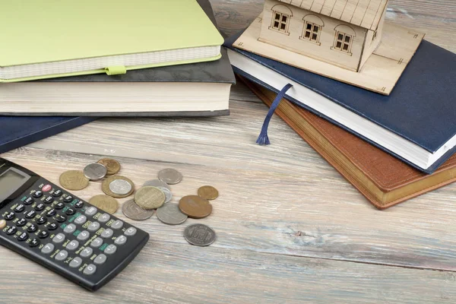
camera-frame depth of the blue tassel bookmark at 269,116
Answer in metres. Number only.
0.791
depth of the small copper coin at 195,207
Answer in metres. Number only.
0.704
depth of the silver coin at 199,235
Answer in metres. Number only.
0.682
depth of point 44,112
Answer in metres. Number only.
0.762
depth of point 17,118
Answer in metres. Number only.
0.755
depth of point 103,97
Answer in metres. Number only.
0.770
